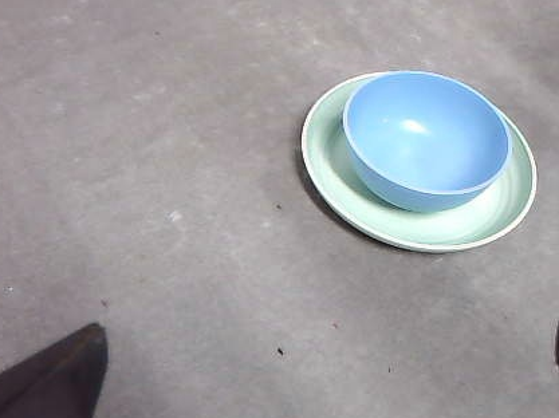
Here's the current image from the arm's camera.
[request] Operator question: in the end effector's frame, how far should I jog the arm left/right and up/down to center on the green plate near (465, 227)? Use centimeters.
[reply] 10.6 cm to the right; 13.0 cm down
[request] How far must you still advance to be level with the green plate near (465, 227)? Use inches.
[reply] about 13.7 in
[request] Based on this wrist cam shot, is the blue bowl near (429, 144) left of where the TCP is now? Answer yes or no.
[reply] no
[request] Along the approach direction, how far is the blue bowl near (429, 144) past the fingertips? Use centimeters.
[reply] about 41.3 cm
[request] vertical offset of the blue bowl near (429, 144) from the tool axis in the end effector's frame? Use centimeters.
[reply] 7.8 cm down
